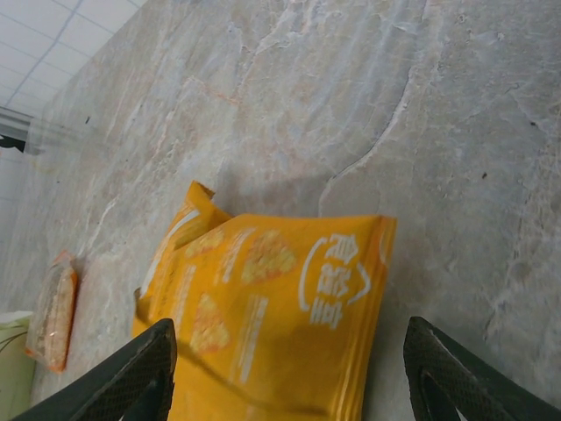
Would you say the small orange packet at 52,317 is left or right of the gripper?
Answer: left
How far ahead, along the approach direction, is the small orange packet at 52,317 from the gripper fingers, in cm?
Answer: 14.5 centimetres
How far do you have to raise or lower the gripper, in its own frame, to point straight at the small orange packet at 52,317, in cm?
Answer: down: 13.3 centimetres
